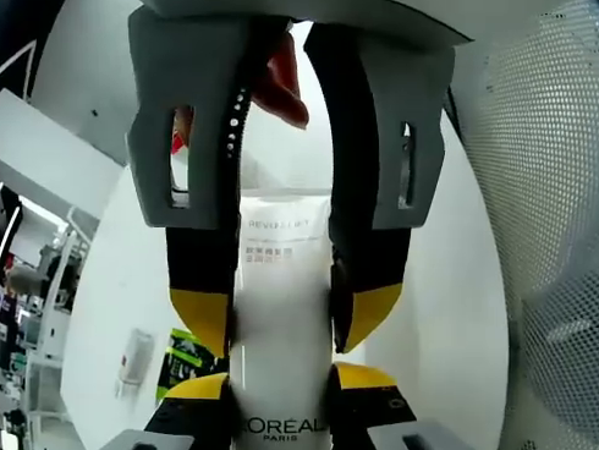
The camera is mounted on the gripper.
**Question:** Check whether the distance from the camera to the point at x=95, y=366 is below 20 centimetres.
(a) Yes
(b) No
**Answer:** (b) No

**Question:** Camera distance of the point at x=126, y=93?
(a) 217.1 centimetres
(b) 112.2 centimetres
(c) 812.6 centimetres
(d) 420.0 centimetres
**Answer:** (a) 217.1 centimetres

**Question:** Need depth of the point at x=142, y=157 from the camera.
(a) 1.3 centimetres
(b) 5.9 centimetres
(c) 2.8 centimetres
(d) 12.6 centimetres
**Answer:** (b) 5.9 centimetres

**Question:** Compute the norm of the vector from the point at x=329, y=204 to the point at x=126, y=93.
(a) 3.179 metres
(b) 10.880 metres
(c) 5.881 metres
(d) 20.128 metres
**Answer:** (a) 3.179 metres

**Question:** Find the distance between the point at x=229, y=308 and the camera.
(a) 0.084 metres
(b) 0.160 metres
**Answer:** (a) 0.084 metres

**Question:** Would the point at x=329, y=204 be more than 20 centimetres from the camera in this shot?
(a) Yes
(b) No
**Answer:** (b) No

